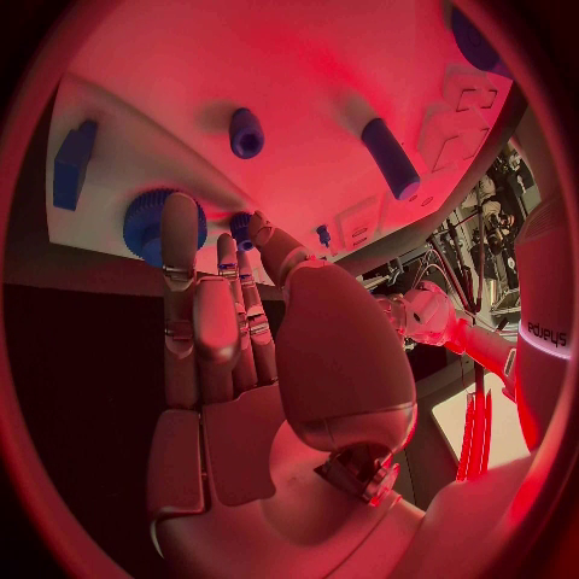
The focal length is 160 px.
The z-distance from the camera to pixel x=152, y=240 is 3 inches.
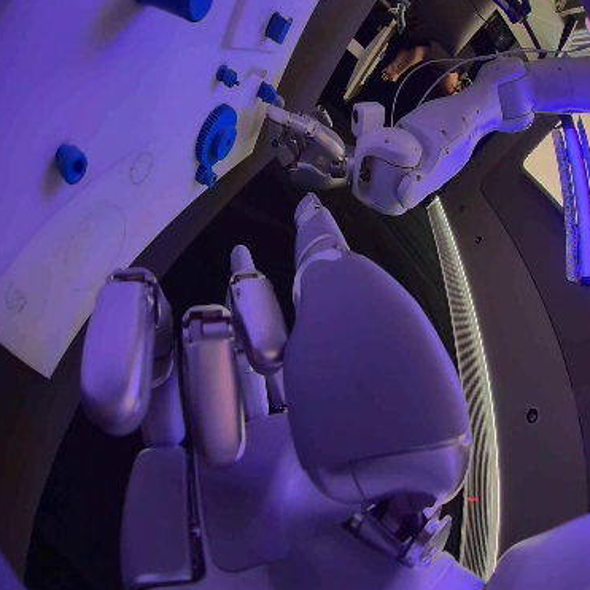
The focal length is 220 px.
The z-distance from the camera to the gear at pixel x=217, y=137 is 8 inches.
